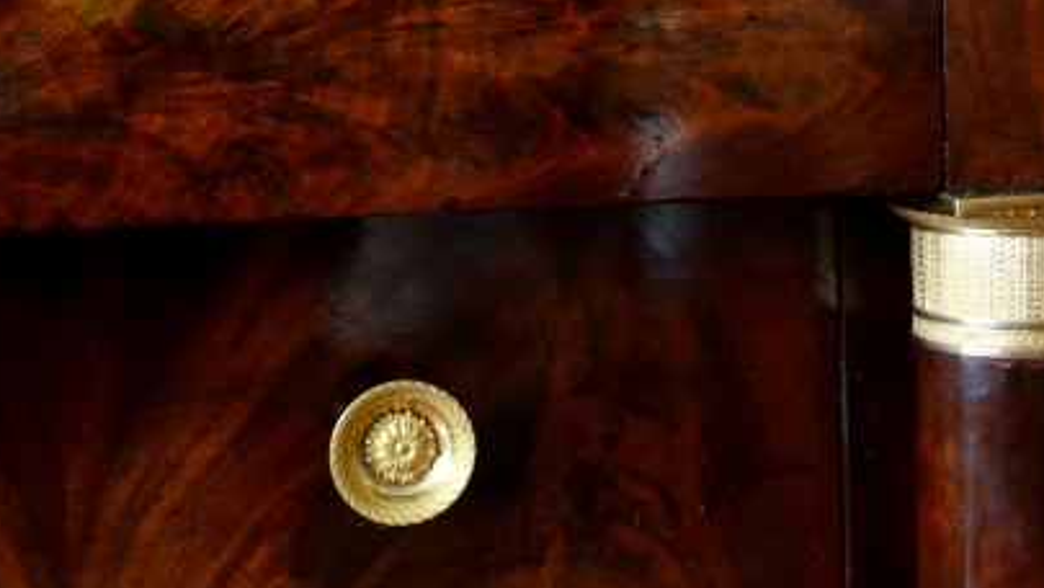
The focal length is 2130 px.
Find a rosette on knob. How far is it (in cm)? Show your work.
Position in the image: (403, 452)
Edge pixels: (344, 499), (462, 408)
Size in pixels = √((462 - 344)² + (499 - 408)²) = 149 px
Actual size ≈ 4.9 cm
Depth = focal length · actual size / size in pixels = 2130 · 4.9 / 149 = 70.0 cm
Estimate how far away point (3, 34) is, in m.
0.64
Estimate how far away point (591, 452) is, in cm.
72.3
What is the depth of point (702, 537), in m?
0.73
